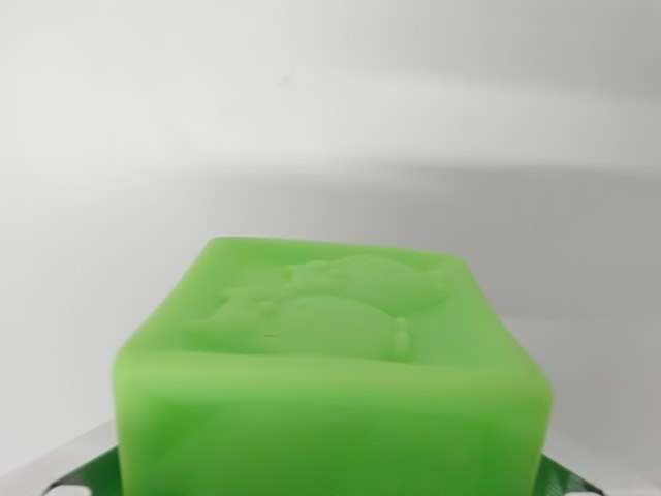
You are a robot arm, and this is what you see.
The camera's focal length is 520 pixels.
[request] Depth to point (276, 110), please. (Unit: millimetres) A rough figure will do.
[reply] 189mm.
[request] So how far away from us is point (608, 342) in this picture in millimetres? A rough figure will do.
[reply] 211mm.
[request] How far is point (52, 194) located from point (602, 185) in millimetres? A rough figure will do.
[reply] 205mm.
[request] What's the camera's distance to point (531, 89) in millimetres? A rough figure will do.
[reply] 186mm.
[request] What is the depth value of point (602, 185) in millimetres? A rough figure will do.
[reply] 195mm.
